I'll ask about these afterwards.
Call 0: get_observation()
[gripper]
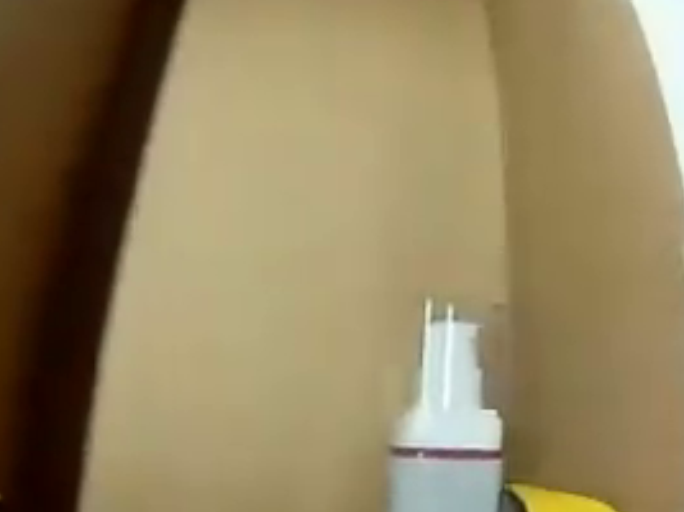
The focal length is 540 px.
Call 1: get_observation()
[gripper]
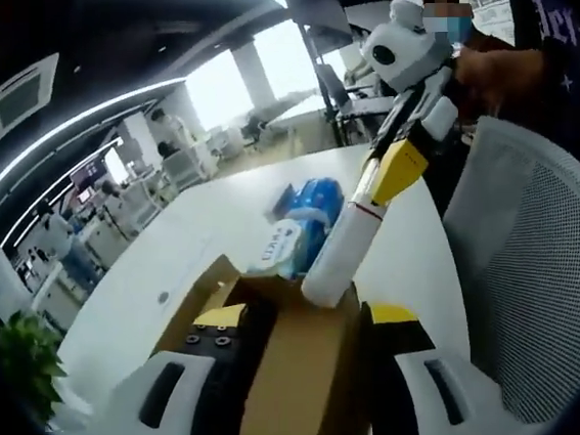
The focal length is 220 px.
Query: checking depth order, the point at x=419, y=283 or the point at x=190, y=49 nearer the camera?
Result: the point at x=419, y=283
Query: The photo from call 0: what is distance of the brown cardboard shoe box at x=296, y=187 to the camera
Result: approx. 17.6 centimeters
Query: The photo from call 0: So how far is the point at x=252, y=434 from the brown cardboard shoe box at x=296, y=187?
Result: approx. 7.9 centimeters
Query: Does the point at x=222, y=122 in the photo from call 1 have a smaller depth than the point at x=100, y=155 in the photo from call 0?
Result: no
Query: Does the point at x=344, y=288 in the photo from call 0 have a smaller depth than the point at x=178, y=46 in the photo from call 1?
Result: yes
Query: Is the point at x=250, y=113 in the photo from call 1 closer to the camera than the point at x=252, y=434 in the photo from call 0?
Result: no
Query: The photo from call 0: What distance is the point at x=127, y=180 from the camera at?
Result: approx. 17.1 centimeters
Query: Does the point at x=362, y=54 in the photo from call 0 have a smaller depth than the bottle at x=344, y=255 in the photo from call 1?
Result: no
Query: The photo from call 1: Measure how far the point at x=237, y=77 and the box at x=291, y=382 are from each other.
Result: approx. 563.5 centimeters
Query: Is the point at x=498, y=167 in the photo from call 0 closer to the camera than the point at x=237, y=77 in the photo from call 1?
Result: yes
